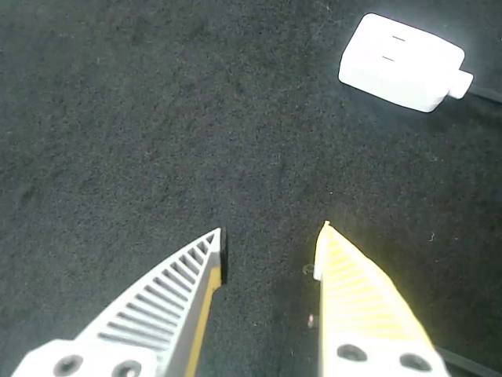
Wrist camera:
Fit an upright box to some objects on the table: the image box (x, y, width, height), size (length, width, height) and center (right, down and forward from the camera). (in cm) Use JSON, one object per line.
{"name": "white power adapter", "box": [339, 14, 134, 98], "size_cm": [5.5, 3.1, 2.1], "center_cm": [7.3, -5.6, 17.1]}

